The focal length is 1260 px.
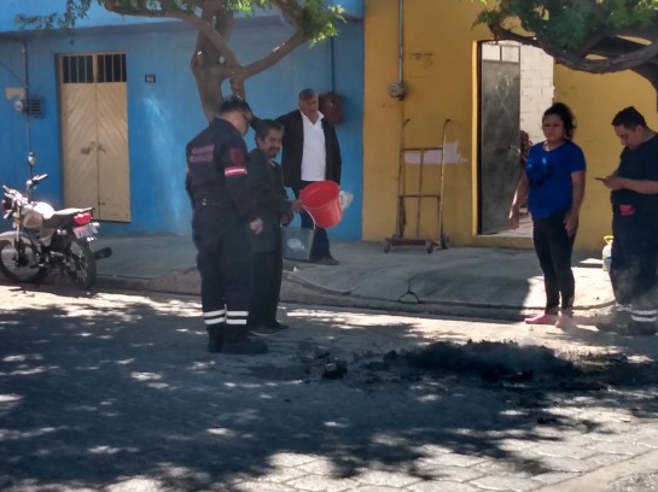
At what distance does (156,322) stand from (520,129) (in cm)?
847

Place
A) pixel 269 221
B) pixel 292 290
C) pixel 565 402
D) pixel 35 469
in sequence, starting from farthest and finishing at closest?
pixel 292 290 > pixel 269 221 > pixel 565 402 > pixel 35 469

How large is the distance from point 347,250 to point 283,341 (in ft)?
19.4

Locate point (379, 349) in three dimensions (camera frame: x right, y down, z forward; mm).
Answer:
(373, 760, 9222)

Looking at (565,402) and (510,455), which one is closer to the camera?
(510,455)

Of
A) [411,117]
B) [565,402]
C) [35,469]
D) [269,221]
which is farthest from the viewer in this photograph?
[411,117]

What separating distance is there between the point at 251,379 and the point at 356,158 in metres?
8.53

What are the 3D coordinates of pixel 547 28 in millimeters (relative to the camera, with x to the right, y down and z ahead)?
(1807, -1802, 10389)

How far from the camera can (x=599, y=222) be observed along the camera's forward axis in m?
14.4

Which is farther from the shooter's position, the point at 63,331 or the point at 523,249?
the point at 523,249

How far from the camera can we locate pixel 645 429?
6.63m

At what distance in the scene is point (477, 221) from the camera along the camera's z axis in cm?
1548

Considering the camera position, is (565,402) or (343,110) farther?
(343,110)

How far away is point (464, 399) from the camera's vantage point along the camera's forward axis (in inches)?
290

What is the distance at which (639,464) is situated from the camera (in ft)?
19.3

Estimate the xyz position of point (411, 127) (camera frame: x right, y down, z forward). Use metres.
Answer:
(1.03, -1.49, 15.78)

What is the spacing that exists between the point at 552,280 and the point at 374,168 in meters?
6.07

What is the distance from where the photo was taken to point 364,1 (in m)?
16.1

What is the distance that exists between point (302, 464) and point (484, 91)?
10340mm

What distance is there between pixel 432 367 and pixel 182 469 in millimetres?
2872

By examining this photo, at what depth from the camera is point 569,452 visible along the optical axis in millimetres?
6134

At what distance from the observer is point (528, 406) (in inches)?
283

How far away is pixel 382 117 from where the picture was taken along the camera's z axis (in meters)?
16.0
